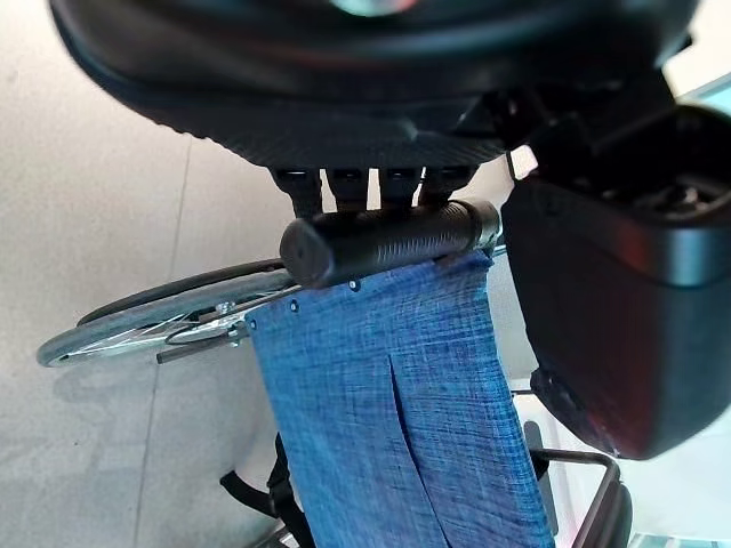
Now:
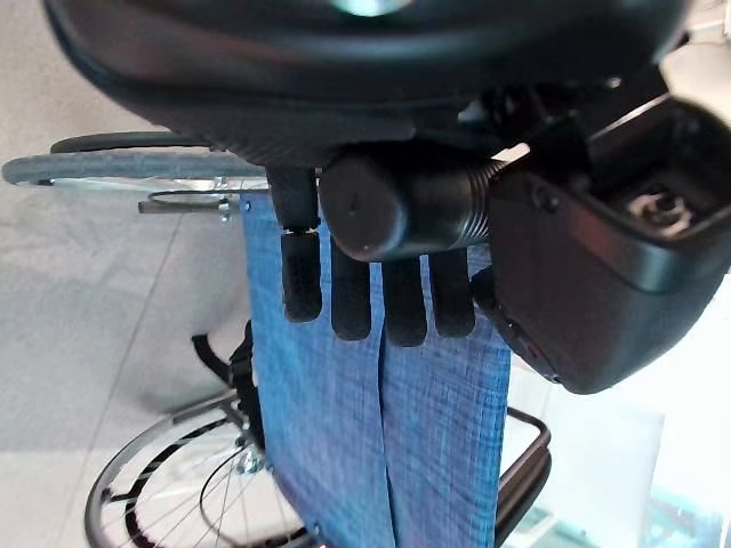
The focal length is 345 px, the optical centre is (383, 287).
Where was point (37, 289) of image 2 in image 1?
[70, 472]
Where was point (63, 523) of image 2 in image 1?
out of view
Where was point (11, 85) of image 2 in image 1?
[20, 295]
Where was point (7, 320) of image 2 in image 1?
[47, 512]
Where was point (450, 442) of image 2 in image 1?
[483, 469]
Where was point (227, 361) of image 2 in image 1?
[265, 488]
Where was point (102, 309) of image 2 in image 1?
[134, 474]
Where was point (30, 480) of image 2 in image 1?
out of view
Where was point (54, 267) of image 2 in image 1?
[82, 446]
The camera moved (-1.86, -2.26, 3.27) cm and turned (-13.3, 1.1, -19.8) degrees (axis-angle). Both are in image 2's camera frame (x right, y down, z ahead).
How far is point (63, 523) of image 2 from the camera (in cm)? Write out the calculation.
In image 1: out of view, so can't triangulate
Estimated depth ≈ 55.4 cm
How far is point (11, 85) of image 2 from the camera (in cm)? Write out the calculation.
In image 1: (20, 295)
Lens distortion: too large to triangulate
Estimated depth ≈ 47.0 cm
